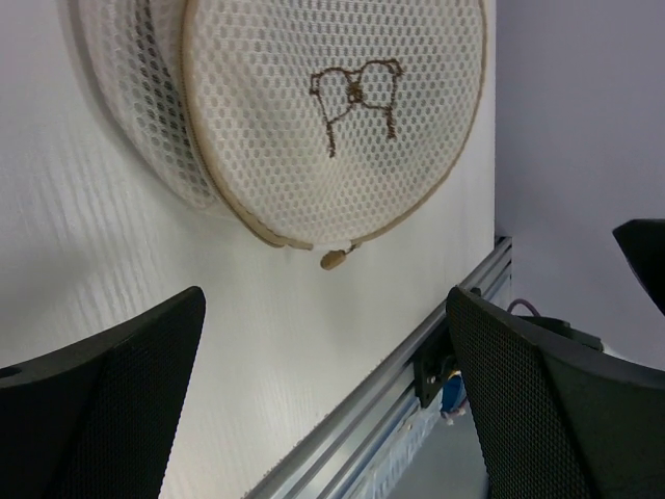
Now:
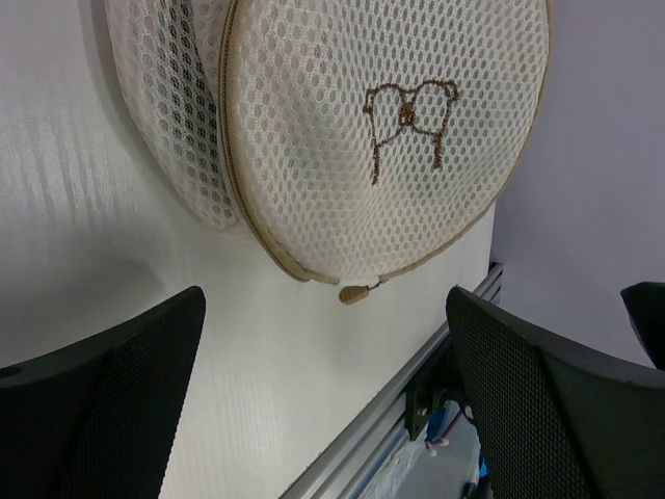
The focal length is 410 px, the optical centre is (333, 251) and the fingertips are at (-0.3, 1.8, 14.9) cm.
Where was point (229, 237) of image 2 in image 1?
[210, 214]
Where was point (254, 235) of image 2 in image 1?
[228, 208]
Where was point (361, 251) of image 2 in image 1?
[329, 218]
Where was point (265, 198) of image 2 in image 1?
[231, 174]
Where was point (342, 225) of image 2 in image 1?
[308, 195]
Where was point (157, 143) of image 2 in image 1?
[137, 138]
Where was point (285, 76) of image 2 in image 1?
[233, 70]
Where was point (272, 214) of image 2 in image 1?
[240, 188]
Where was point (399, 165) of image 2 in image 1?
[355, 139]
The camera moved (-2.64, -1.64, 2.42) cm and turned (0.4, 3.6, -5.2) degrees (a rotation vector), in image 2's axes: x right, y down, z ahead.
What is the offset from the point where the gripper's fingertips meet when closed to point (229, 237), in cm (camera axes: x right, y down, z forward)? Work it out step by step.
Same point in image 1: (210, 214)
Lens distortion: small
With the camera's turn undone = (210, 214) rotated by (-0.4, -3.6, 5.2) degrees = (185, 204)
Disparity in x = 185 − 229 = -44 px
Pixels from centre = 185 − 333 = -148 px
Depth = (focal length × move right − pixels from centre × move ahead) / disparity = (410 × (-2.64) − (-148) × 2.42) / (-44) = (-1082.4 − (-358.16)) / (-44) = -724.24 / (-44) = 16.5 cm
Right of the camera = (x − centre x) × depth / focal length = (229 − 333) × 16.5 / 410 = -4.2 cm
Down from the camera = (y − centre y) × depth / focal length = (237 − 251) × 16.5 / 410 = -0.6 cm
Offset = (right, down, depth) − fingertips = (-4.2, -0.6, 16.5) − (-0.3, 1.8, 14.9) = (-3.9, -2.4, 1.6) cm
Is that point where the fingertips would close? no
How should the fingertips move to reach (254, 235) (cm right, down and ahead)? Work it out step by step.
Same point in image 1: (228, 208)
Lens distortion: small
With the camera's turn undone = (228, 208) rotated by (-0.4, -3.6, 5.2) degrees = (205, 199)
Disparity in x = 205 − 254 = -49 px
Pixels from centre = 205 − 333 = -128 px
Depth = (focal length × move right − pixels from centre × move ahead) / disparity = (410 × (-2.64) − (-128) × 2.42) / (-49) = (-1082.4 − (-309.76)) / (-49) = -772.64 / (-49) = 15.8 cm
Right of the camera = (x − centre x) × depth / focal length = (254 − 333) × 15.8 / 410 = -3.0 cm
Down from the camera = (y − centre y) × depth / focal length = (235 − 251) × 15.8 / 410 = -0.6 cm
Offset = (right, down, depth) − fingertips = (-3.0, -0.6, 15.8) − (-0.3, 1.8, 14.9) = (-2.7, -2.4, 0.9) cm
Is that point where the fingertips would close? no
